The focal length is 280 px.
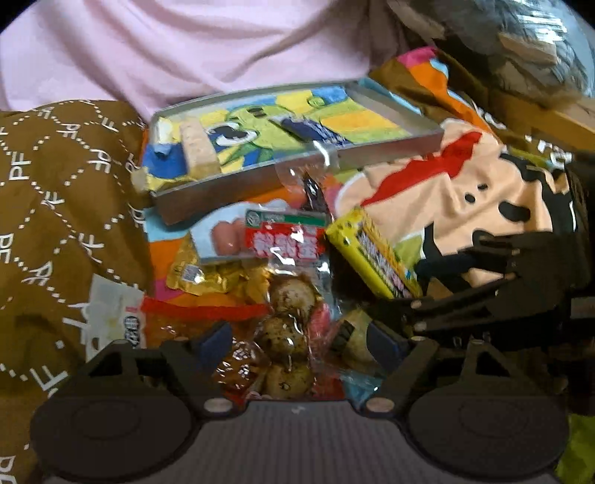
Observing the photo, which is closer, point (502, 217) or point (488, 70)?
point (502, 217)

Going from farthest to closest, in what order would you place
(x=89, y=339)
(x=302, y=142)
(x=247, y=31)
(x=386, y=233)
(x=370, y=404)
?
1. (x=247, y=31)
2. (x=302, y=142)
3. (x=386, y=233)
4. (x=89, y=339)
5. (x=370, y=404)

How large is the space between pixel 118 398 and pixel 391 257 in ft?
0.641

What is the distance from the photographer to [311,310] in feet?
0.563

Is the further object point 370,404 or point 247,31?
point 247,31

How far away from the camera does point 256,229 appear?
0.175 meters

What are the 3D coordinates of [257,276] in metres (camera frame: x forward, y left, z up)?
(0.176, 0.027, -0.012)

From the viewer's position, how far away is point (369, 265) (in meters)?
0.185

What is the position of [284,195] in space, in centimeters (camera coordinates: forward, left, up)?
(25.1, 1.4, 5.8)

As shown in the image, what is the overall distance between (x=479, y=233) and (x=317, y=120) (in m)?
0.267

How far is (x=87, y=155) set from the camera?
0.201 m

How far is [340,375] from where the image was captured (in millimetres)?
163

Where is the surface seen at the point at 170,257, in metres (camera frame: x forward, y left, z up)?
(0.221, 0.112, 0.001)

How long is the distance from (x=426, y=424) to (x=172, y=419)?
5.7cm

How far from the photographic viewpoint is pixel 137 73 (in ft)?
0.975

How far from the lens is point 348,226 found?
19.5cm

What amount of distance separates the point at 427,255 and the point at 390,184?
7.8 cm

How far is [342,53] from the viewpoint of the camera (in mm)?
445

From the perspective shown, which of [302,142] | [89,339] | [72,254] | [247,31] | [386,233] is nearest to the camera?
[89,339]

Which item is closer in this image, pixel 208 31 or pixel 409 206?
pixel 409 206

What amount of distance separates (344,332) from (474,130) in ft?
1.175

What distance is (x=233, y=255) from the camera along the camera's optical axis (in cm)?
18.1

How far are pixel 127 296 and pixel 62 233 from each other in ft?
0.312
